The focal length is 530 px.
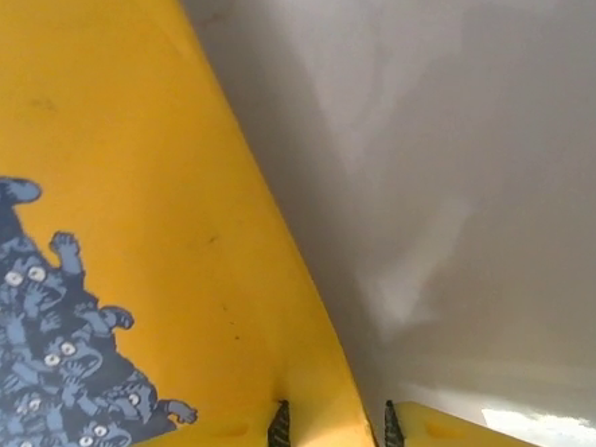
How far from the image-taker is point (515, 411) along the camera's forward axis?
0.295 feet

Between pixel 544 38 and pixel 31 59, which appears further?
pixel 31 59

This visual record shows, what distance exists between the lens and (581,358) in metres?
0.078

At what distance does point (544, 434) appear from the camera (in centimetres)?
8.9

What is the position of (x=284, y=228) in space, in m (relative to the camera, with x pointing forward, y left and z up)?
(0.087, 0.002, -0.001)

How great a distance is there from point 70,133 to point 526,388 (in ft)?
0.278

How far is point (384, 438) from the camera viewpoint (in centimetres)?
10.2

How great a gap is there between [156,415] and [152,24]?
2.61 inches

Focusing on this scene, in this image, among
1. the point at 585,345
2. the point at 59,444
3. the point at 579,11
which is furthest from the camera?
the point at 59,444

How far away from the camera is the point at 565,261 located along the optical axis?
2.82 inches

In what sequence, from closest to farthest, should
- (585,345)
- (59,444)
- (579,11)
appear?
1. (579,11)
2. (585,345)
3. (59,444)

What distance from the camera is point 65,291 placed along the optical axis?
9.1cm

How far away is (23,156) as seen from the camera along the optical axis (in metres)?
0.084

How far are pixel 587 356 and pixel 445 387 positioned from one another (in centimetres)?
2.6

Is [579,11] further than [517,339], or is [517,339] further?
[517,339]

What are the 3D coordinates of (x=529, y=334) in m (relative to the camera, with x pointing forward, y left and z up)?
(0.080, -0.036, -0.017)

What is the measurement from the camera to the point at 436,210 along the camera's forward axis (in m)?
0.077

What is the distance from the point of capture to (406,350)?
9.5 cm

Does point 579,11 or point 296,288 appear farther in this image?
point 296,288

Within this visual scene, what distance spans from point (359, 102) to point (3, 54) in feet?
0.175

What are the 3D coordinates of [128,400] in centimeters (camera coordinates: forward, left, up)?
(9.5, 3.0, -3.2)

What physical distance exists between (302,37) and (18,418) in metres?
0.083
